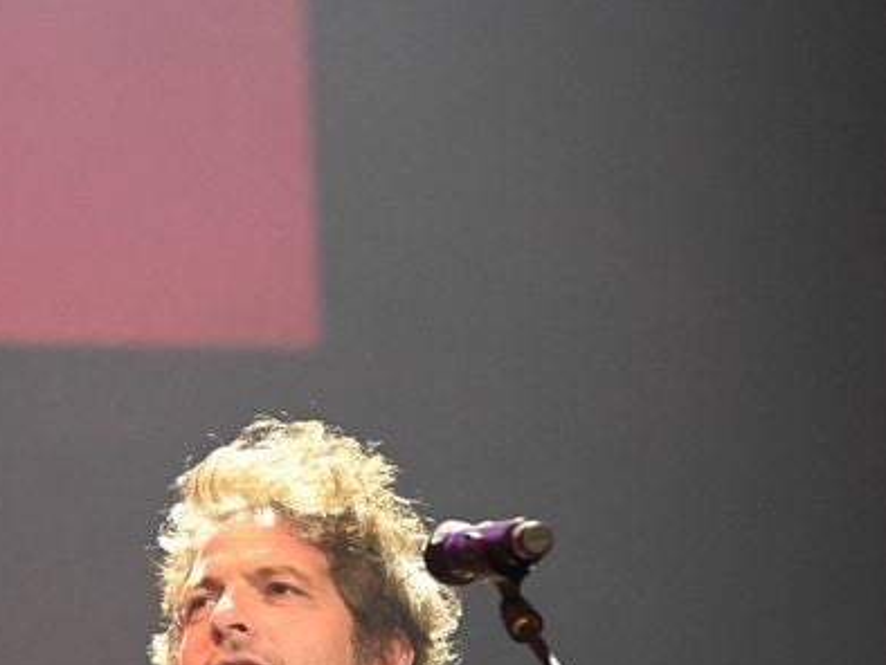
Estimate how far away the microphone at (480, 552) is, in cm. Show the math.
Edges: (423, 555), (551, 550)
Real span across the view: about 20.1 cm
Span in pixels = sqrt((551 - 423)^2 + (555 - 550)^2) = 128 px
Focal length: about 2130 px
Depth = focal length * real span / span in pixels = 2130 * 20.1 / 128 = 334.5 cm
